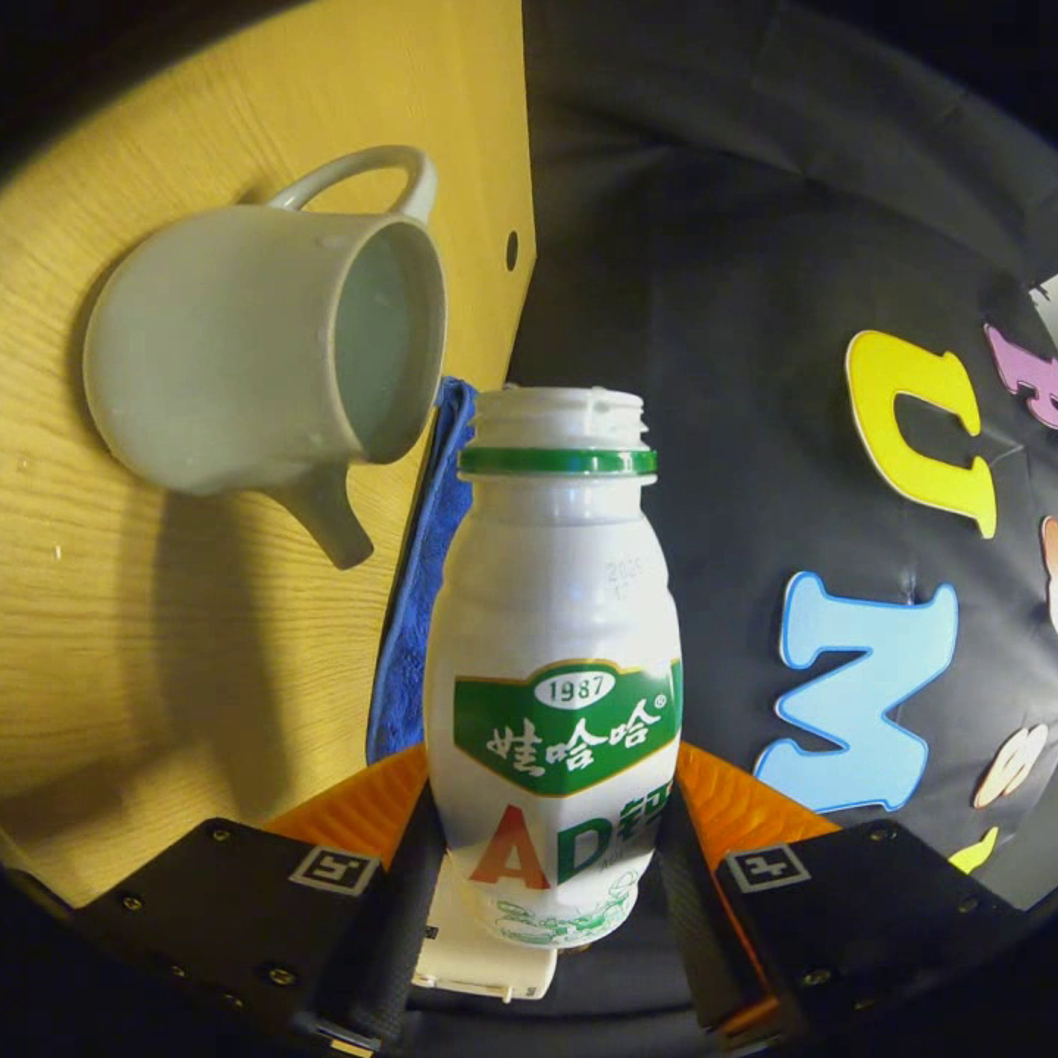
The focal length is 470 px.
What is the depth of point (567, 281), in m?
0.528
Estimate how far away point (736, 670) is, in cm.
44.3
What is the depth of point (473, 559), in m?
0.085
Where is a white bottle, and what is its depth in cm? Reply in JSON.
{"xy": [554, 648], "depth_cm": 7.5}
